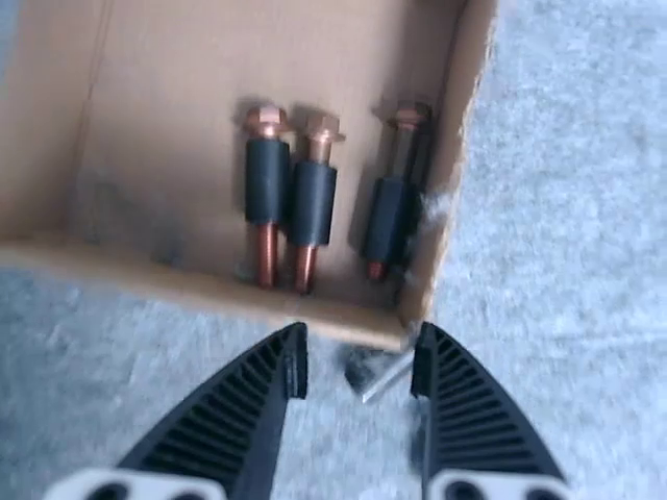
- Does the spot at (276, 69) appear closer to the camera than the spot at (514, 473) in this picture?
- No.
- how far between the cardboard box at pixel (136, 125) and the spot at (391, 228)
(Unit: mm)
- Around 119 mm.
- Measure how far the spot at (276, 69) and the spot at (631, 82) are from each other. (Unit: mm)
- Around 155 mm.
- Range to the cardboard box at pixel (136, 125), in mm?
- Around 204 mm.
